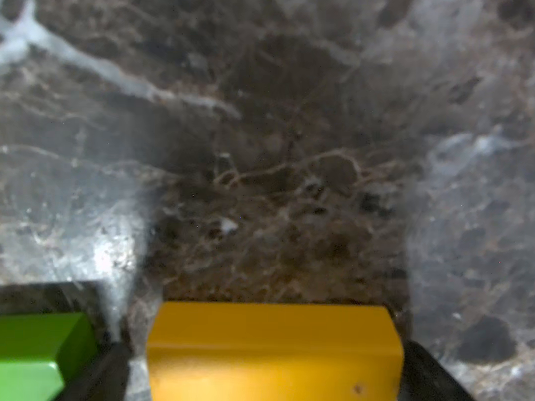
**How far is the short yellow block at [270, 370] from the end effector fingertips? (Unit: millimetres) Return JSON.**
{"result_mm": 17}

